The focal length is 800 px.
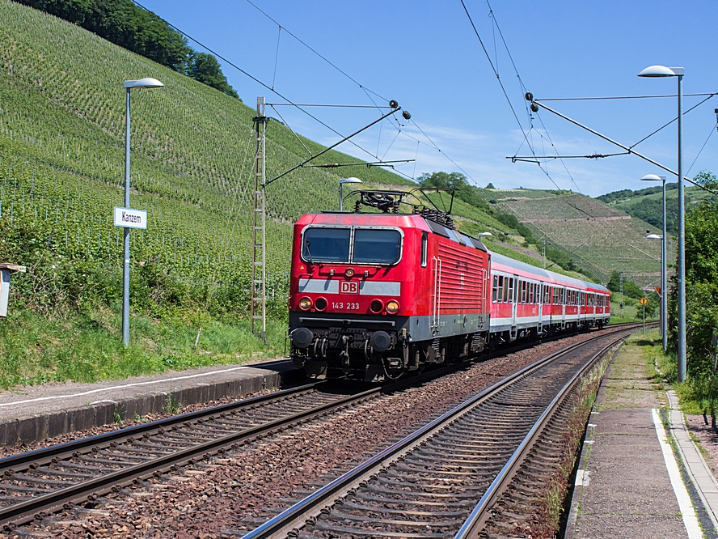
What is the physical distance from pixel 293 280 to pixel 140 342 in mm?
4755

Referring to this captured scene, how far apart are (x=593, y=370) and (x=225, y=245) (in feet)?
84.0

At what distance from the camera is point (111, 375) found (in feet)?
49.4

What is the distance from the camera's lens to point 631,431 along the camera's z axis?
11.3 metres

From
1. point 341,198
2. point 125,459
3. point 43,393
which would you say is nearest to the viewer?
point 125,459

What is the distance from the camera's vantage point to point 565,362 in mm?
26413

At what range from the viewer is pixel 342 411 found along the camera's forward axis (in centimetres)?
1342

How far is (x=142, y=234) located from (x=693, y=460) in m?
30.0

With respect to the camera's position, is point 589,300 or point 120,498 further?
point 589,300

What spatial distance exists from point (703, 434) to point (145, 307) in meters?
16.1

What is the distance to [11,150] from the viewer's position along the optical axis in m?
50.1

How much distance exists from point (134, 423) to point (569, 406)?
801cm

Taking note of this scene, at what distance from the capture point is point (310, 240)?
16083 mm

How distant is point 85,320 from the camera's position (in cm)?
1864

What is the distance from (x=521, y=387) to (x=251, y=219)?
46.4 m

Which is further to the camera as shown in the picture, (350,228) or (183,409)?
(350,228)

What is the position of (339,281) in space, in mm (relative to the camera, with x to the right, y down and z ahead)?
(-371, 229, 15629)

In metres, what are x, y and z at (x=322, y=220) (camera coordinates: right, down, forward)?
(-0.74, -0.99, 16.16)

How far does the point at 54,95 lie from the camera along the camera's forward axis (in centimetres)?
7852

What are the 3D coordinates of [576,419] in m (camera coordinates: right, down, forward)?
(3.49, 2.41, 12.91)

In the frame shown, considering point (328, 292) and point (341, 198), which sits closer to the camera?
point (328, 292)

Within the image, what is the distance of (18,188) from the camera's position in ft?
127

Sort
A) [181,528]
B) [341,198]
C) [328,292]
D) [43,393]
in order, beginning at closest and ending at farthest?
[181,528] → [43,393] → [328,292] → [341,198]
